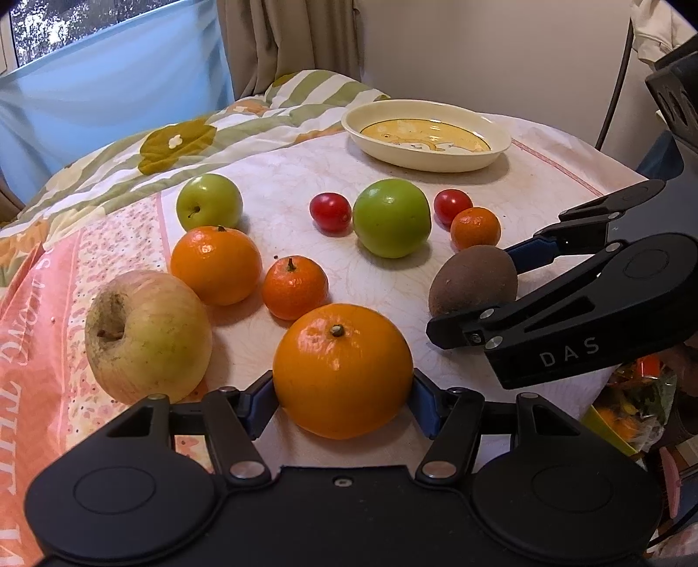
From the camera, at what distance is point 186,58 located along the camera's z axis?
1.001 m

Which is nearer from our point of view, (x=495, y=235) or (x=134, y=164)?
(x=495, y=235)

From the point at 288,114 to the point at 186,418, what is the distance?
0.952 metres

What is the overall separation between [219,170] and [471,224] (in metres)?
0.285

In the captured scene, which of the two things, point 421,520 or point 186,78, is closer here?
point 421,520

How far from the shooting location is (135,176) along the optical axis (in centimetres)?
72.9

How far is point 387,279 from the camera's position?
0.213 meters

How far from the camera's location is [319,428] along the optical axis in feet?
0.396

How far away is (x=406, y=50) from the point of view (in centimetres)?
102.4

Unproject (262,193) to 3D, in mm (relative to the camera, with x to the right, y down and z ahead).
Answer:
(-77, -103, 292)

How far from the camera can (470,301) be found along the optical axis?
0.521 feet

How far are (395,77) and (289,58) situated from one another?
0.469 metres

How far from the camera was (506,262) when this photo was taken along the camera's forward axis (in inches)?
6.54

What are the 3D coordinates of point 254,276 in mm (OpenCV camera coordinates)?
(-55, -16, 194)

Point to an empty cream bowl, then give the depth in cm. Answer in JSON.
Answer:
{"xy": [429, 138], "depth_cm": 35.8}

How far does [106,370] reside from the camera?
0.119 m

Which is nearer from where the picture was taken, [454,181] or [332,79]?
[454,181]

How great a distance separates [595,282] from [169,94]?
1583 millimetres

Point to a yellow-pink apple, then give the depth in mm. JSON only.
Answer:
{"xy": [146, 334], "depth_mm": 124}

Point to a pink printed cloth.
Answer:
[39,305]
